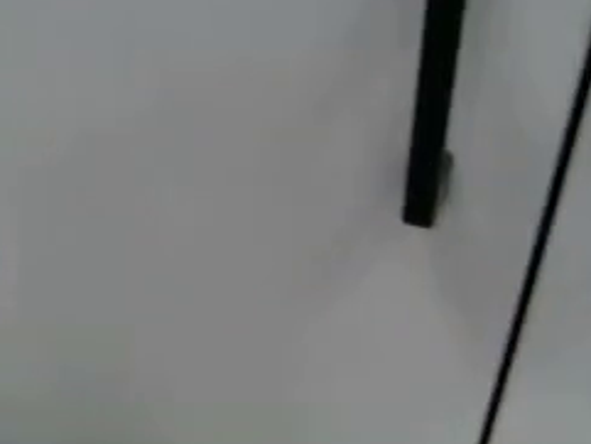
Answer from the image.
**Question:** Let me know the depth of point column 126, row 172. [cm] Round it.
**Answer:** It's roughly 32 centimetres from the lens.

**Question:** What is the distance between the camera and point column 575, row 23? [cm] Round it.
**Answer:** That's 23 centimetres.

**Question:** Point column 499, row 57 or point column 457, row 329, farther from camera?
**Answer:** The farther one is point column 457, row 329.

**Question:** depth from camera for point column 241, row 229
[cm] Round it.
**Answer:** It's 32 centimetres away.

